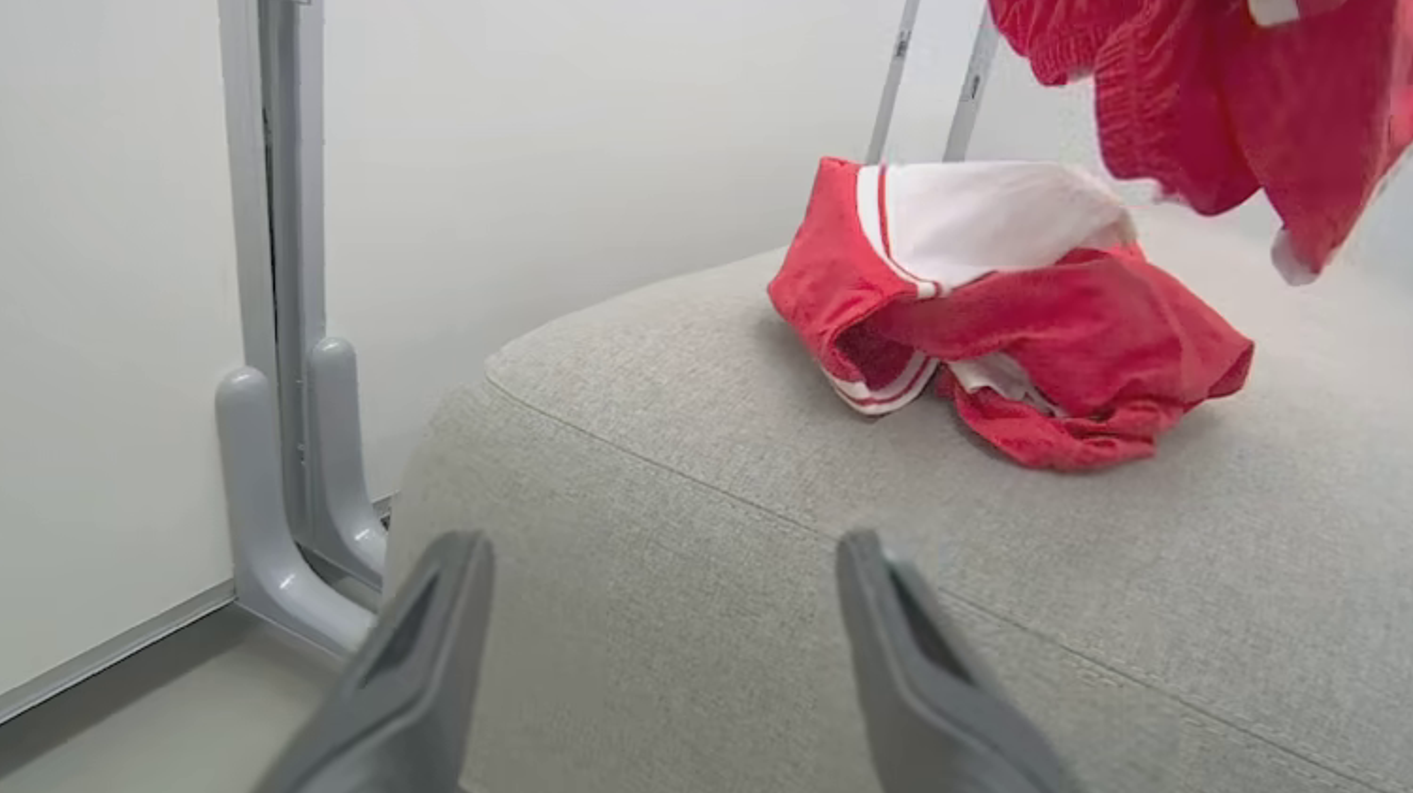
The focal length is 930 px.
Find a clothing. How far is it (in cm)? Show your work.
Location: (969, 283)
Opposite edges: (975, 430), (1059, 164)
Size in pixels = sqrt((1059 - 975)^2 + (430 - 164)^2) = 279 px
True size ≈ 12.2 cm
Distance = focal length * true size / size in pixels = 930 * 12.2 / 279 = 40.7 cm
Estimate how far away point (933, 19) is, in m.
1.39
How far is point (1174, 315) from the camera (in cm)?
38.6
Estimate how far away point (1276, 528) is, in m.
0.36
